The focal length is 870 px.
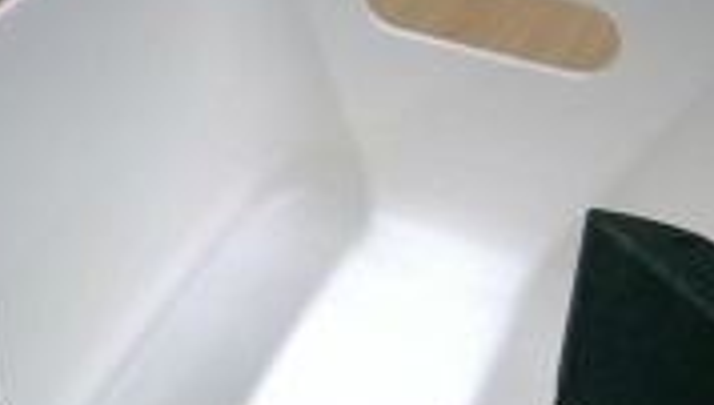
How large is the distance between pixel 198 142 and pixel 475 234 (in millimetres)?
113

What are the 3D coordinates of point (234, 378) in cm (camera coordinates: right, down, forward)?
(-4.4, 6.4, 30.8)

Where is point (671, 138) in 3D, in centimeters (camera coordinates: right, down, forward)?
(9.6, -1.9, 29.1)

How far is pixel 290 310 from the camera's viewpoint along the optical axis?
0.332m

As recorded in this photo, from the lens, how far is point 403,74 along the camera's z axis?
32.4 centimetres

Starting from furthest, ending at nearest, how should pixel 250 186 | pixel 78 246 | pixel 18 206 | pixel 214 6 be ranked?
pixel 250 186, pixel 214 6, pixel 78 246, pixel 18 206

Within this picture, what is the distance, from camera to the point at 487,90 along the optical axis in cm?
31.4

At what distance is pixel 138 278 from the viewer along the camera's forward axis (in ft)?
1.021

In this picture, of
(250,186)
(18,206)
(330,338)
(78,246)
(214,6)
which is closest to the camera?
(18,206)

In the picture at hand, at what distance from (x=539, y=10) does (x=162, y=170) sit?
271 mm

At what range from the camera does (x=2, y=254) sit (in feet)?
0.779

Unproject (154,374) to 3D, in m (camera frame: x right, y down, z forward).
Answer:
(-0.074, 0.063, 0.306)

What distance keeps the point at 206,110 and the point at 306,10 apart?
5.0 cm

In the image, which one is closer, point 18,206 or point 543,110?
point 18,206

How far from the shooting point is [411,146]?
34.2 cm

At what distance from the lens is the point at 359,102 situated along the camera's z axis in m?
0.340

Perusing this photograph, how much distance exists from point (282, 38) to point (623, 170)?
126 millimetres

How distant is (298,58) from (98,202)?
0.098 meters

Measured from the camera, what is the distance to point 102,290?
29.1 cm

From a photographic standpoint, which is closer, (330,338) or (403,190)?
(330,338)

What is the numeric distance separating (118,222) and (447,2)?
27.5 centimetres

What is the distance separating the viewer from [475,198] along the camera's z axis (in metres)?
0.343

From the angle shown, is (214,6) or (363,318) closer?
(214,6)
